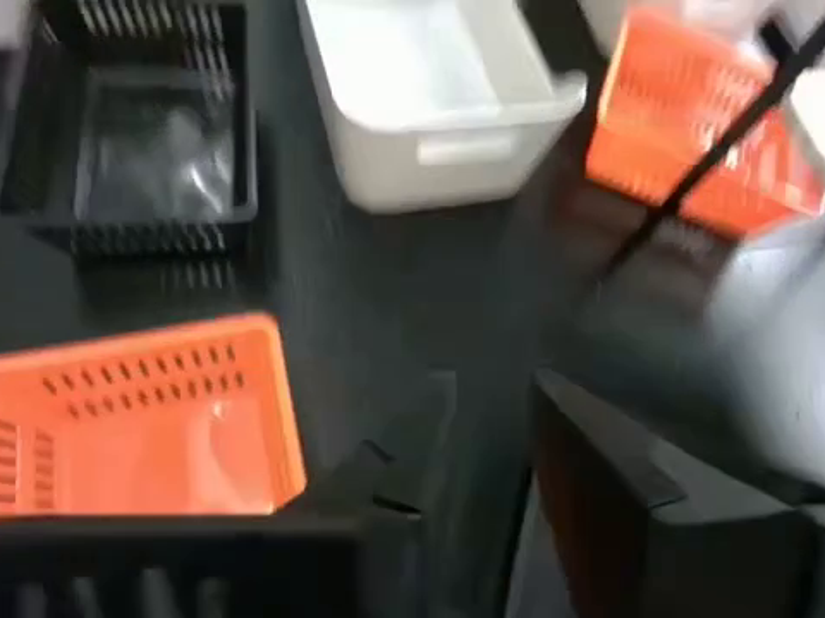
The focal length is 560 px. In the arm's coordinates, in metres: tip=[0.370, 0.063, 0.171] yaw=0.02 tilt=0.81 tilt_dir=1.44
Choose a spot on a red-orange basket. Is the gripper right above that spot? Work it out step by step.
Red-orange basket: at (136, 423)
Where the gripper would land: (416, 507)
Offset right in the picture ≈ -0.133 m
Offset up in the picture ≈ 0.034 m
Picture right, in the arm's axes = (cos(yaw), sin(yaw)) = (cos(0.02), sin(0.02)) = (1.000, 0.020)
Picture up, in the arm's axes = (-sin(yaw), cos(yaw)) = (-0.020, 1.000)
Move = offset right · picture right + offset up · picture up = -0.133 · (1.000, 0.020) + 0.034 · (-0.020, 1.000) = (-0.134, 0.031) m
New position = tip + move = (0.370, 0.063) + (-0.134, 0.031) = (0.236, 0.094) m
Distance to move = √((-0.134)² + 0.031²) = 0.138 m
Lined up (within 0.02 m)? 0.138 ≥ 0.02, so no
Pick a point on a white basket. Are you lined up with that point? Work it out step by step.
White basket: at (452, 122)
Where the gripper would land: (416, 507)
Offset right in the picture ≈ 0.005 m
Offset up in the picture ≈ 0.171 m
Picture right, in the arm's axes = (cos(yaw), sin(yaw)) = (cos(0.02), sin(0.02)) = (1.000, 0.020)
Picture up, in the arm's axes = (-sin(yaw), cos(yaw)) = (-0.020, 1.000)
Move = offset right · picture right + offset up · picture up = 0.005 · (1.000, 0.020) + 0.171 · (-0.020, 1.000) = (0.002, 0.171) m
New position = tip + move = (0.370, 0.063) + (0.002, 0.171) = (0.372, 0.234) m
Distance to move = √(0.002² + 0.171²) = 0.171 m
Lined up (within 0.02 m)? 0.171 ≥ 0.02, so no
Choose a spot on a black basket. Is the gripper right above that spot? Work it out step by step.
Black basket: at (124, 59)
Where the gripper would land: (416, 507)
Offset right in the picture ≈ -0.185 m
Offset up in the picture ≈ 0.251 m
Picture right, in the arm's axes = (cos(yaw), sin(yaw)) = (cos(0.02), sin(0.02)) = (1.000, 0.020)
Picture up, in the arm's axes = (-sin(yaw), cos(yaw)) = (-0.020, 1.000)
Move = offset right · picture right + offset up · picture up = -0.185 · (1.000, 0.020) + 0.251 · (-0.020, 1.000) = (-0.190, 0.247) m
New position = tip + move = (0.370, 0.063) + (-0.190, 0.247) = (0.180, 0.310) m
Distance to move = √((-0.190)² + 0.247²) = 0.312 m
Lined up (within 0.02 m)? 0.312 ≥ 0.02, so no
